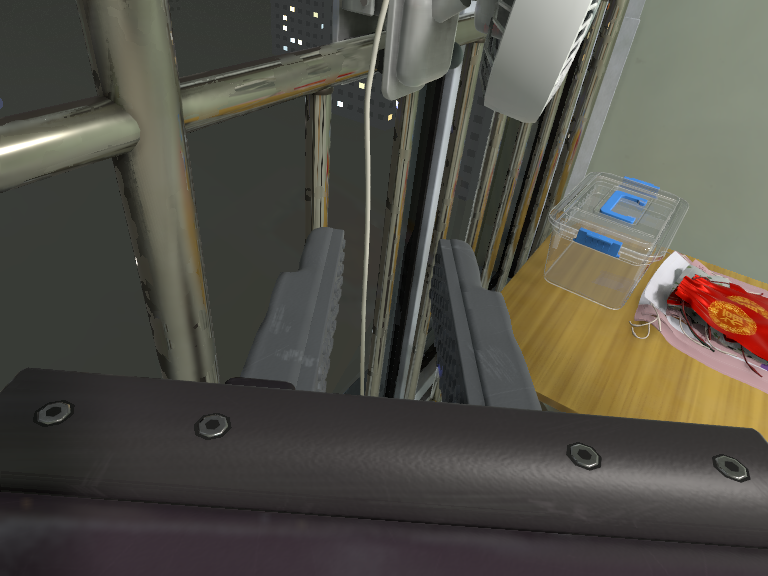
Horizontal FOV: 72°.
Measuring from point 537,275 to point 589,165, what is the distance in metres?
0.434

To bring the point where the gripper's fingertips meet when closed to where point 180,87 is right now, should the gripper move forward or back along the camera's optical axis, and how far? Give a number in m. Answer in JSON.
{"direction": "forward", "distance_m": 0.091}

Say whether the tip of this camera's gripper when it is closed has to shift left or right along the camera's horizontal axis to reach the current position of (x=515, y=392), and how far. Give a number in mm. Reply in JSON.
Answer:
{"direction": "right", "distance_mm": 24}

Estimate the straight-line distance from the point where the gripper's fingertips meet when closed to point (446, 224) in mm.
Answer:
508

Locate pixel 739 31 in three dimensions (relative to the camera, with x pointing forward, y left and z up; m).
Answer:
(1.014, -0.688, 0.496)

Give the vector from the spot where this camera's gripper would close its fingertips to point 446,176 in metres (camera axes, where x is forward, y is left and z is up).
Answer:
(0.458, -0.073, 0.124)

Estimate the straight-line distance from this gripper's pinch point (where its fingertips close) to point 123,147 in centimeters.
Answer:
15.5

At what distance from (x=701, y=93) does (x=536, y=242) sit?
0.461m

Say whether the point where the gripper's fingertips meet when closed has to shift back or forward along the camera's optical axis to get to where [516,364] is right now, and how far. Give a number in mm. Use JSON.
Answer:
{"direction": "back", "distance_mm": 56}

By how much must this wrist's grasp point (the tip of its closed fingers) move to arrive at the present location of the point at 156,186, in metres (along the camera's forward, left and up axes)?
(0.098, 0.115, 0.043)

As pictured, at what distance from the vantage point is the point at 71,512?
0.057m

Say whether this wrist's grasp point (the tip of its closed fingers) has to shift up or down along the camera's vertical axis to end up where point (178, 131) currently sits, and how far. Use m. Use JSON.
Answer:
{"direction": "up", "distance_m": 0.068}

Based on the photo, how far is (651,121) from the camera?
3.835 ft

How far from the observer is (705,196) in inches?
46.44

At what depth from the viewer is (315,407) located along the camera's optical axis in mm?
75

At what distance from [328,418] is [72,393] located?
0.035 m

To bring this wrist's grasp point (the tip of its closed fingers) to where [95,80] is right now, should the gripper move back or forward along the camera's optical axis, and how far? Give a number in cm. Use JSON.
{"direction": "forward", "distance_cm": 7.1}

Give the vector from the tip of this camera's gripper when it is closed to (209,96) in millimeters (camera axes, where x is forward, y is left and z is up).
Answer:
(107, 92, 91)

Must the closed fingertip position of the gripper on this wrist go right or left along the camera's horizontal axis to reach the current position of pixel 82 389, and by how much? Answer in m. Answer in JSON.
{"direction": "left", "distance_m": 0.044}

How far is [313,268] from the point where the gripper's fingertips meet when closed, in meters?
0.035
